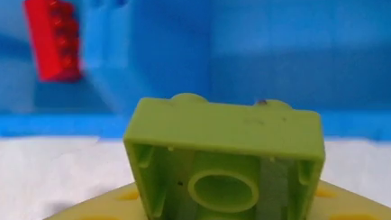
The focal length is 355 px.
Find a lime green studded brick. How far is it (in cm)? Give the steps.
Position in the image: (225, 193)
Edges: (138, 186), (315, 186)
Size in the image = 315 - 138 = 177 px
Actual size: about 3.0 cm
Depth = focal length * actual size / size in the image = 355 * 3.0 / 177 = 6.0 cm
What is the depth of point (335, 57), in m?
0.23
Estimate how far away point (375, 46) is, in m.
0.22
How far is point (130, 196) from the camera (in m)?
0.08
